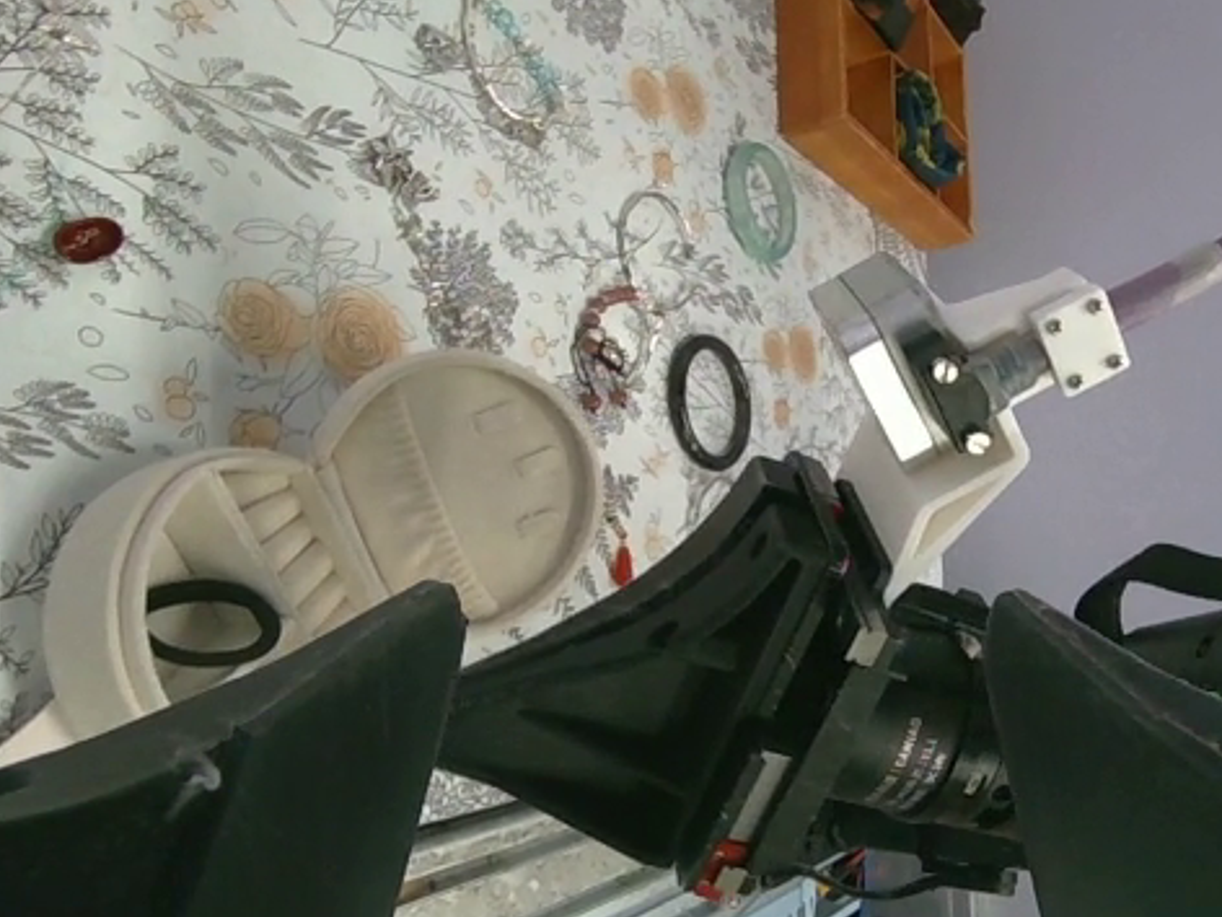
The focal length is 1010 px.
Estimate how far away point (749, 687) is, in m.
0.24
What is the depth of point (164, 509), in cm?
26.5
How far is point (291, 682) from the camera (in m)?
0.10
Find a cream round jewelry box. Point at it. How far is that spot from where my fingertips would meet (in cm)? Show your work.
Where the fingertips would meet: pixel (709, 611), depth ≈ 14.9 cm
Cream round jewelry box: pixel (451, 470), depth ≈ 34.8 cm
Ahead = object depth - fingertip depth = 34.8 - 14.9 = 19.9 cm
Right of the fingertips ≈ -9.4 cm
Down from the fingertips ≈ -2.4 cm
Straight-line distance = √(ahead² + right² + down²) = √(19.9² + (-9.4)² + (-2.4)²) = 22.1 cm
